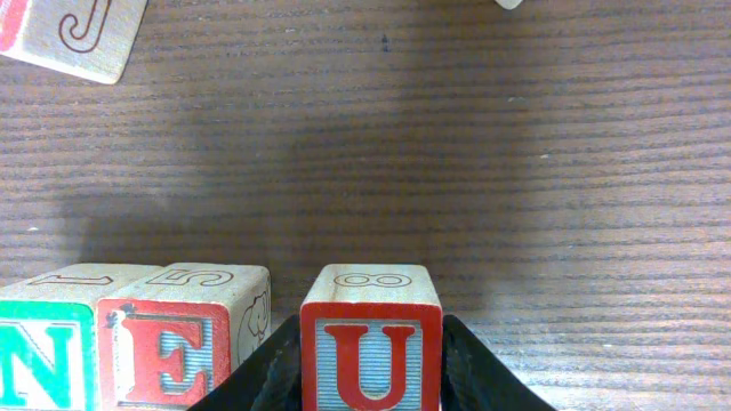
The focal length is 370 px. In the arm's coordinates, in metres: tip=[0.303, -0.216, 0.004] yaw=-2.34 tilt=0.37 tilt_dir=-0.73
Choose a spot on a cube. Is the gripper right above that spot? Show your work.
Cube: at (371, 308)
Going straight down, the gripper lands at: (364, 337)
Error right in the picture ≈ 0.001 m
Error up in the picture ≈ 0.013 m
Picture right, in the arm's axes = (cos(yaw), sin(yaw)) = (cos(-2.34), sin(-2.34)) = (-0.696, -0.718)
Picture up, in the arm's axes = (-sin(yaw), cos(yaw)) = (0.718, -0.696)
Move = error right × picture right + error up × picture up = 0.001 × (-0.696, -0.718) + 0.013 × (0.718, -0.696) = (0.009, -0.010) m
Goal = tip + move = (0.303, -0.216) + (0.009, -0.010) = (0.312, -0.226) m
Distance to move = √(0.009² + (-0.010)²) = 0.013 m
Lined up (within 0.02 m)? 0.013 < 0.02, so yes
